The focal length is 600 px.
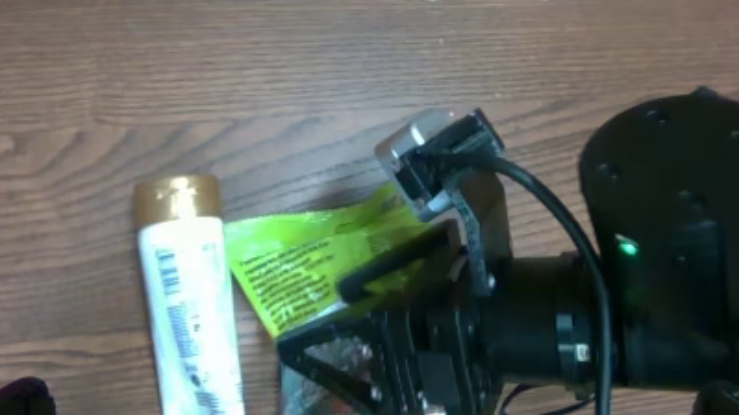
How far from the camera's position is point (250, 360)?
361mm

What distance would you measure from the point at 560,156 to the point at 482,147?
0.642 ft

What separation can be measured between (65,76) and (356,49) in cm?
18.5

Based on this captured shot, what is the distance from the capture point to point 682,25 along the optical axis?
1.536ft

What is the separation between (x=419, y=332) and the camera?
0.813 feet

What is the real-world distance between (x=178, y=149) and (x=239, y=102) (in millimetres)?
49

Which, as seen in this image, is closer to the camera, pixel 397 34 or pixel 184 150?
pixel 184 150

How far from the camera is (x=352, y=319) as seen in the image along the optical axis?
25.9 centimetres

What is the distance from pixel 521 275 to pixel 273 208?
6.98 inches

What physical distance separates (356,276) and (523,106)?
184 mm

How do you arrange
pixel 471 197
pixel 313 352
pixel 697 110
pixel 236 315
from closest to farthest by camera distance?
pixel 697 110
pixel 471 197
pixel 313 352
pixel 236 315

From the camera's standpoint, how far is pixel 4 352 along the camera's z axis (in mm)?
335

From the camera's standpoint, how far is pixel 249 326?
364mm

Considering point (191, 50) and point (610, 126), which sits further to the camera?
point (191, 50)

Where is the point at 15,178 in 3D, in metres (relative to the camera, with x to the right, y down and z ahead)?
(-0.209, -0.017, 0.351)

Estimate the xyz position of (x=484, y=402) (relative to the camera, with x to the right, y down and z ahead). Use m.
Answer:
(0.048, 0.081, 0.250)

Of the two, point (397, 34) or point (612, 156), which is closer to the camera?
point (612, 156)

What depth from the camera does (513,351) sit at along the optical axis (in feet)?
0.82

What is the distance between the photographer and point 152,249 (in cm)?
32.2

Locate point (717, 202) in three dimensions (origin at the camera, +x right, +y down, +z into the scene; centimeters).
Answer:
(9.9, -0.1, 17.0)

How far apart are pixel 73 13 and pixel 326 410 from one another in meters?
0.29

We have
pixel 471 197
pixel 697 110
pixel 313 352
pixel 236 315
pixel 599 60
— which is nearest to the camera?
pixel 697 110

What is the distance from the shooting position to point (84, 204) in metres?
0.36
